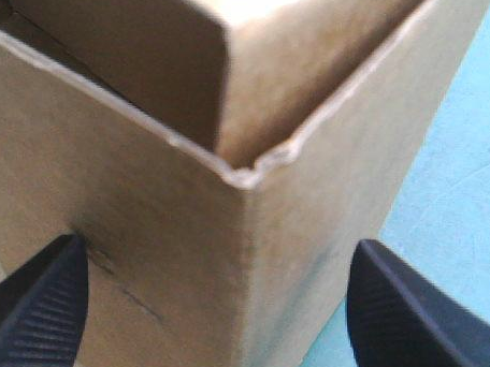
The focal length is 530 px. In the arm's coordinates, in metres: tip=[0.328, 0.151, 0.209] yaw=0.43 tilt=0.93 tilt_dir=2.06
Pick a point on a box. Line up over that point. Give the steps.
Box: pixel (219, 269)
Spot straight below the gripper: (218, 274)
Error right in the image: about 0.002 m
Error up in the image: about -0.010 m
Image right, in the arm's axes = (cos(yaw), sin(yaw)) = (cos(0.43), sin(0.43)) = (0.909, 0.417)
Image up, in the arm's axes = (-sin(yaw), cos(yaw)) = (-0.417, 0.909)
Move = error right * image right + error up * image up = 0.002 * (0.909, 0.417) + (-0.010) * (-0.417, 0.909) = (0.006, -0.008) m
New position = tip + move = (0.328, 0.151) + (0.006, -0.008) = (0.334, 0.143) m
Length of the move = sqrt(0.006^2 + (-0.008)^2) = 0.010 m
Lined up before moving (within 0.02 m)? 0.010 < 0.02, so yes
